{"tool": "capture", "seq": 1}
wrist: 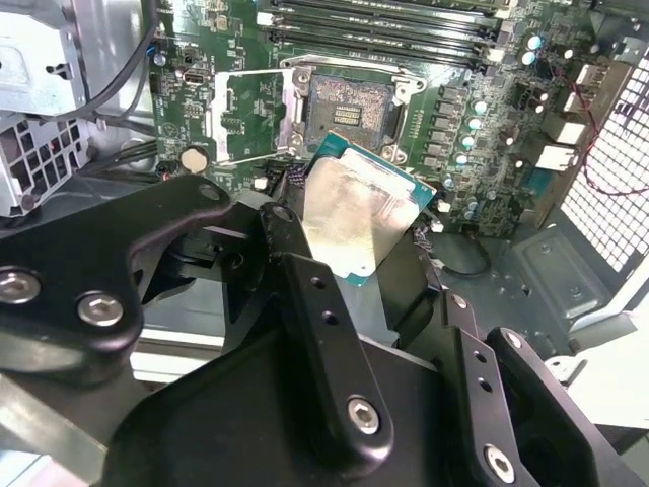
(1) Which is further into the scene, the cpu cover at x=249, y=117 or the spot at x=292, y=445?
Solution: cpu cover at x=249, y=117
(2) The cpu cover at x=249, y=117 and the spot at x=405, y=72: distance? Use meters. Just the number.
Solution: 0.115
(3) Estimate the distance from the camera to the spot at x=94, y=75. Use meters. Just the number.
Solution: 0.296
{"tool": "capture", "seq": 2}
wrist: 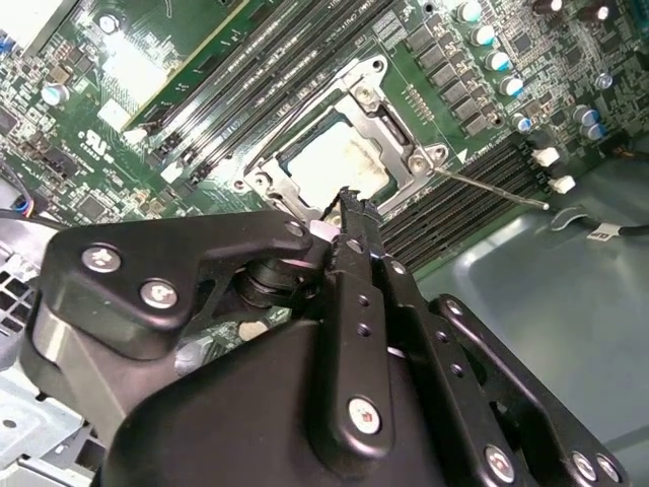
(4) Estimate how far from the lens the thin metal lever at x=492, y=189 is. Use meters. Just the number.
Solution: 0.220
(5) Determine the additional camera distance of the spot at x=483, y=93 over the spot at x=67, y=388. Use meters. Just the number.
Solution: 0.124
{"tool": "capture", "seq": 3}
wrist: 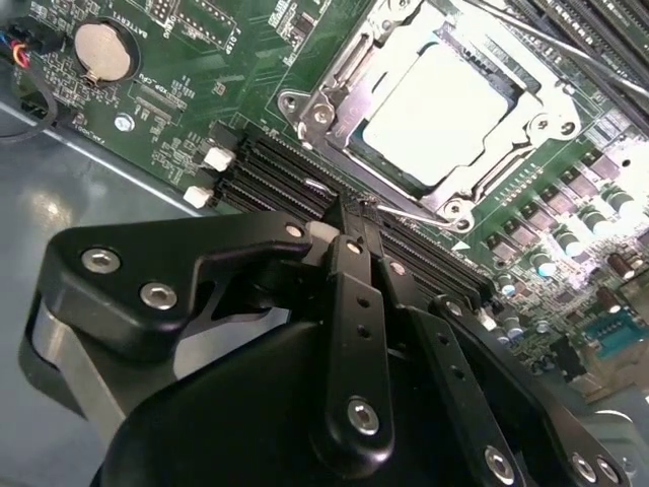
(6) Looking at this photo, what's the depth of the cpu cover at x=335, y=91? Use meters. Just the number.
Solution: 0.149
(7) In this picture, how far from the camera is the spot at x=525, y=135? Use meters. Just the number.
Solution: 0.157
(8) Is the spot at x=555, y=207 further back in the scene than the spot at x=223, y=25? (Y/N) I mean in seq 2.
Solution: Y
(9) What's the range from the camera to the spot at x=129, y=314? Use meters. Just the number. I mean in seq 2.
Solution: 0.063
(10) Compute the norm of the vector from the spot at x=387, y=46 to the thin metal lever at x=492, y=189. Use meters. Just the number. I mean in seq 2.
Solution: 0.094
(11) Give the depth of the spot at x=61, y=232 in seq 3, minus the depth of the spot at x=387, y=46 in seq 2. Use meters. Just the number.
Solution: -0.115
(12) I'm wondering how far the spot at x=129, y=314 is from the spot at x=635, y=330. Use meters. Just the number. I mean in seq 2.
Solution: 0.178
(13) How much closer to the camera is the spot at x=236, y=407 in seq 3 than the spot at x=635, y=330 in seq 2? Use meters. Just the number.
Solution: 0.092
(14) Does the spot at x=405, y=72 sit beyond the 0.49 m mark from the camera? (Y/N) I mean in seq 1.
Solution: N
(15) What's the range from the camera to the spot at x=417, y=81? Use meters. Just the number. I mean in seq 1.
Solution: 0.279
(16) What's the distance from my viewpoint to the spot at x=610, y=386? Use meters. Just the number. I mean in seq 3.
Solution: 0.203
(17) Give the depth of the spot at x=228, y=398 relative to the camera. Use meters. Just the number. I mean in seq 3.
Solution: 0.063
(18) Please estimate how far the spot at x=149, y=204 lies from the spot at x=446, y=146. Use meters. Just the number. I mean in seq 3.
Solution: 0.124
